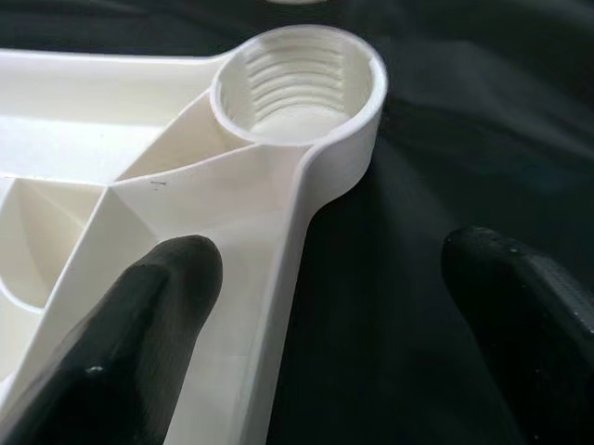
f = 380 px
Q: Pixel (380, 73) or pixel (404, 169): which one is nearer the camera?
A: pixel (380, 73)
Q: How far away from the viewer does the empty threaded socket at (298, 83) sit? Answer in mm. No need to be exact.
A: 173
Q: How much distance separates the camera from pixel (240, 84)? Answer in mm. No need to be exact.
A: 164
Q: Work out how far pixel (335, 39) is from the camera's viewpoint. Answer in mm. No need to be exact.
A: 159
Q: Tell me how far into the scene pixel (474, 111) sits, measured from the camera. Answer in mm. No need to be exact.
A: 196
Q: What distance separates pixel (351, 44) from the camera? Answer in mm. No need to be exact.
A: 158
